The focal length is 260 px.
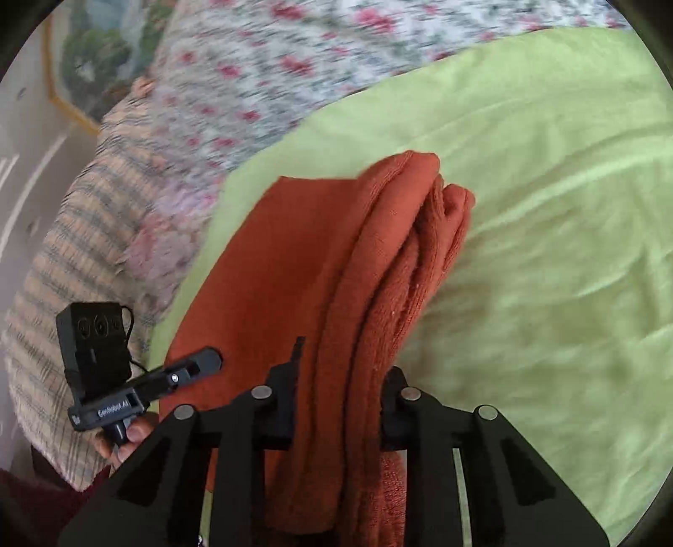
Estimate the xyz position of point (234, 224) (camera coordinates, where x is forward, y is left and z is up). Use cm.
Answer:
(47.7, 19.5, 10.7)

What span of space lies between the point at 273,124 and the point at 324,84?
144mm

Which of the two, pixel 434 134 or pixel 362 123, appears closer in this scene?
pixel 434 134

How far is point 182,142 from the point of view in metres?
0.52

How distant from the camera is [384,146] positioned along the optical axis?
25.7 cm

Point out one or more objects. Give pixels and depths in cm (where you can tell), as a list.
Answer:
- green sheet (546,252): 11.6 cm
- striped cloth (76,268)
- sweater (358,261): 9.5 cm

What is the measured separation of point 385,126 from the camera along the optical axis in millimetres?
262

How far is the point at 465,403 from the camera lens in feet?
0.38

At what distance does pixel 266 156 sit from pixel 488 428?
0.52m

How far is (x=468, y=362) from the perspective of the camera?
128 millimetres

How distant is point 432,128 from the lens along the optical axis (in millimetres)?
216

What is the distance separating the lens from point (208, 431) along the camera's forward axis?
0.206 ft

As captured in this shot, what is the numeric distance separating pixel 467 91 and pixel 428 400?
0.28m

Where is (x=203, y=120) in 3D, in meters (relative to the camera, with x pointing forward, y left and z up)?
(0.433, 0.283, 0.342)

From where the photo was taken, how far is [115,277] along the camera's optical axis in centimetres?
54.9

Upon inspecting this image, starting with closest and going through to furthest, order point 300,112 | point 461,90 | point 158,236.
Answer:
1. point 461,90
2. point 300,112
3. point 158,236

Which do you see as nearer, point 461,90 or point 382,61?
point 461,90

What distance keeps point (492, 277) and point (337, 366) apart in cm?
11.7
